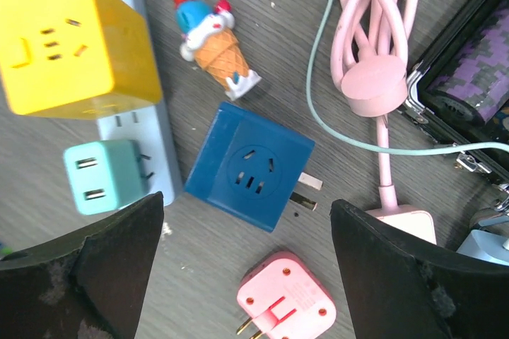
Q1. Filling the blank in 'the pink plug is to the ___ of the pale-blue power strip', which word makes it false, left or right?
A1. Left.

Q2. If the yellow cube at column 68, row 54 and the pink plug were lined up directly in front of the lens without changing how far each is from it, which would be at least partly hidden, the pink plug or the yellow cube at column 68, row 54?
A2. The pink plug.

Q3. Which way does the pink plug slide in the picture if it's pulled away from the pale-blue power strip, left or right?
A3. Right.

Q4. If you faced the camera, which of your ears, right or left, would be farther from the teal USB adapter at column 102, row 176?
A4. Left.

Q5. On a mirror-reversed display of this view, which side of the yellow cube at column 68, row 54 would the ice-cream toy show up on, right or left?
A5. Left.

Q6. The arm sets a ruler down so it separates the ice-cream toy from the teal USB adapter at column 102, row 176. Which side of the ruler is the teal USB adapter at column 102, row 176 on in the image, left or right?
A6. Left.

